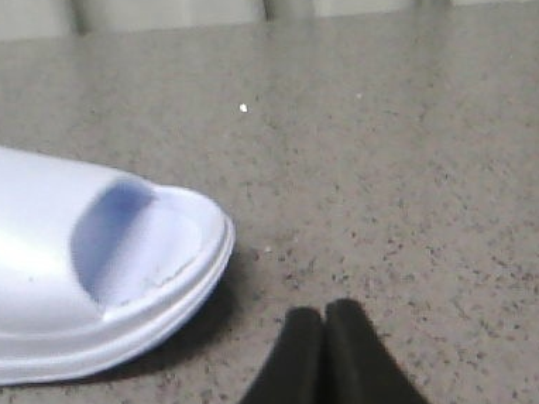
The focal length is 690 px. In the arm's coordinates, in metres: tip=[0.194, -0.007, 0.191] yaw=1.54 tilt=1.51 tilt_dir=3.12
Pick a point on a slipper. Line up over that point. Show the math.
Slipper: pixel (9, 259)
Where the gripper would land: below the image
Offset right in the image ≈ -0.103 m
Offset up in the image ≈ 0.096 m
Image right, in the arm's axes = (cos(yaw), sin(yaw)) = (cos(1.54), sin(1.54)) = (0.031, 1.000)
Image up, in the arm's axes = (-sin(yaw), cos(yaw)) = (-1.000, 0.031)
Move = offset right * image right + offset up * image up = -0.103 * (0.031, 1.000) + 0.096 * (-1.000, 0.031) = (-0.099, -0.100) m
New position = tip + move = (0.194, -0.007) + (-0.099, -0.100) = (0.095, -0.107) m
Distance to move = sqrt((-0.099)^2 + (-0.100)^2) = 0.141 m
Lined up before moving (within 0.02 m)? 0.141 >= 0.02, so no
